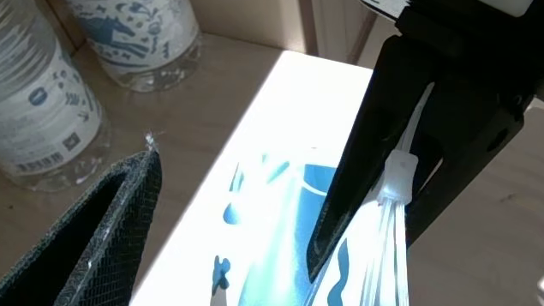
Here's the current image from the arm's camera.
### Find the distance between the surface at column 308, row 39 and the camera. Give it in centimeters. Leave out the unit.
37.9

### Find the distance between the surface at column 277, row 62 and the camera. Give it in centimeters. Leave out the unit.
38.7

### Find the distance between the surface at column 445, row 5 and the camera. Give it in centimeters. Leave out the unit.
16.4

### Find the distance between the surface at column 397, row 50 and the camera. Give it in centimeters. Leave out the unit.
17.4

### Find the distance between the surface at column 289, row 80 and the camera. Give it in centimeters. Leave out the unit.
37.5

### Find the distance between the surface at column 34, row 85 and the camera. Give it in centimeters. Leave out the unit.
29.3

